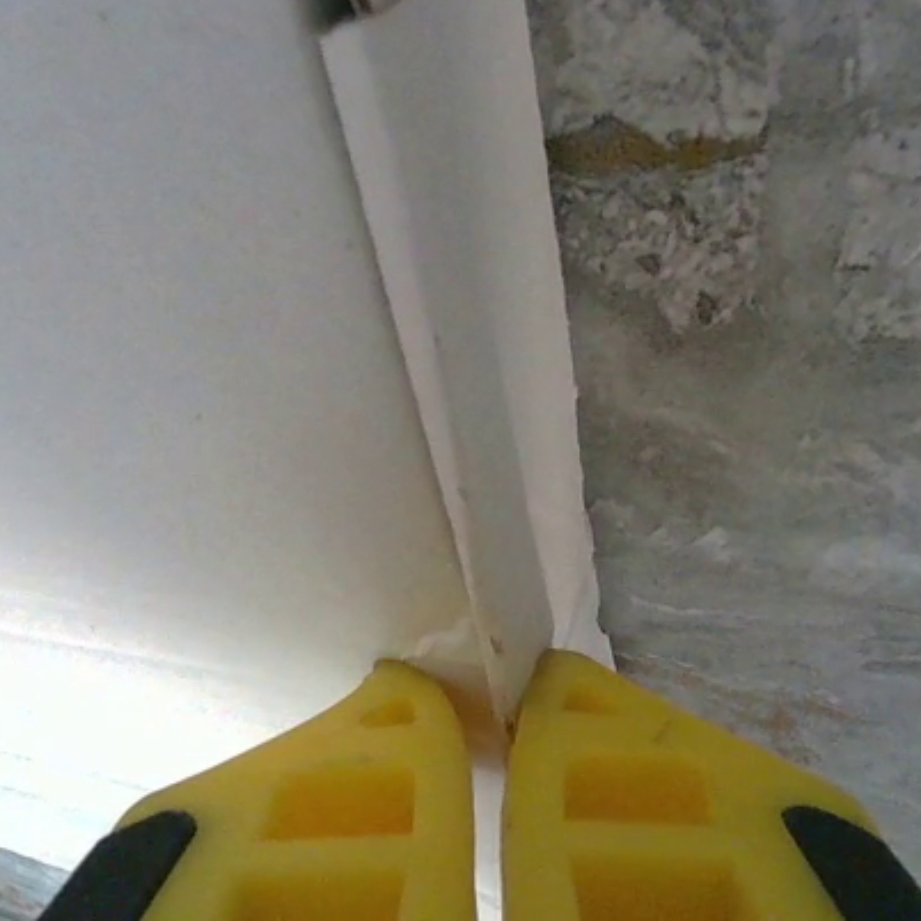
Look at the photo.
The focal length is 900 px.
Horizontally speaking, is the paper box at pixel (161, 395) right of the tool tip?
No
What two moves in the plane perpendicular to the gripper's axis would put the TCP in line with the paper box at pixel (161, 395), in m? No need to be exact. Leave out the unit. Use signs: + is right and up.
(-0.03, 0.03)
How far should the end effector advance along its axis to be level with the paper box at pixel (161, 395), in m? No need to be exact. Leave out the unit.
0.01
